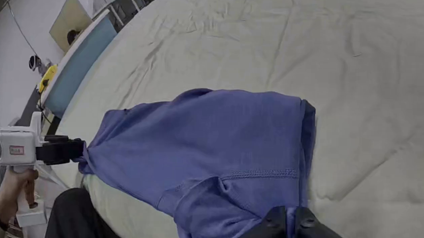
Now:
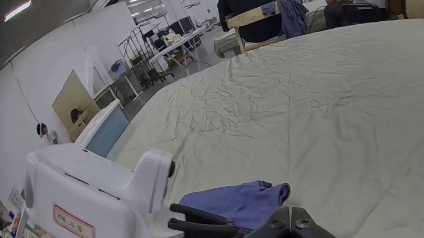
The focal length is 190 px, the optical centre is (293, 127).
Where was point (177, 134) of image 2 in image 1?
[156, 38]
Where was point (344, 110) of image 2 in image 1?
[361, 24]
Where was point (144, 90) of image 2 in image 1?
[147, 5]
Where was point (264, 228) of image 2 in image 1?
on the gripper
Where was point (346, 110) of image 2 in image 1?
[363, 25]
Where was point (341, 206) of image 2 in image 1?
[333, 147]
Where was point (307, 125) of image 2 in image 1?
[308, 32]
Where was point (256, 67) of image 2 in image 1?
out of view
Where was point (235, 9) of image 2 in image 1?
out of view
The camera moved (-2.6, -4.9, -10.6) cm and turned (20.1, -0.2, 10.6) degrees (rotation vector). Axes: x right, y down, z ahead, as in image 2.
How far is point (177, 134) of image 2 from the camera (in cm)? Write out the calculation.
In image 1: (156, 38)
Lens distortion: too large to triangulate
Depth: about 59.4 cm
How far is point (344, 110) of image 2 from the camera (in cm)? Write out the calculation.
In image 1: (361, 24)
Lens distortion: too large to triangulate
Depth: about 44.7 cm
